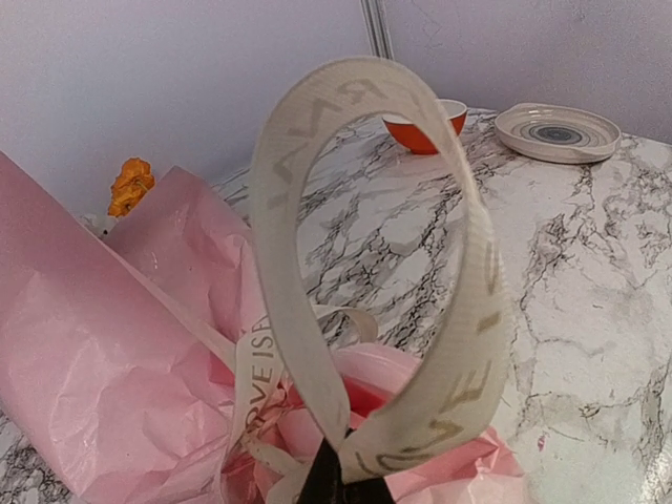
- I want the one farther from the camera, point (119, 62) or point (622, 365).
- point (119, 62)
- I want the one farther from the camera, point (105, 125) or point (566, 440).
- point (105, 125)
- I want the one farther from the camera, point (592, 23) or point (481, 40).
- point (481, 40)
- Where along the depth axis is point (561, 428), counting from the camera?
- about 15.1 centimeters
